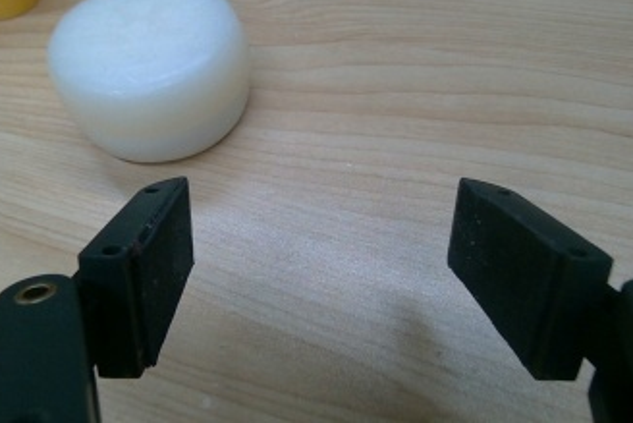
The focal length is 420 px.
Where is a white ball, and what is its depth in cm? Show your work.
Location: (149, 66)
Opposite edges: (70, 111), (239, 26)
Apparent size = sqrt((239 - 70)**2 + (111 - 26)**2) = 189 px
True size ~ 6.0 cm
Distance = focal length * true size / apparent size = 420 * 6.0 / 189 = 13.3 cm
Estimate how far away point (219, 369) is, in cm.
11.2
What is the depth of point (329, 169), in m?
0.146
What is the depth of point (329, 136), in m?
0.155
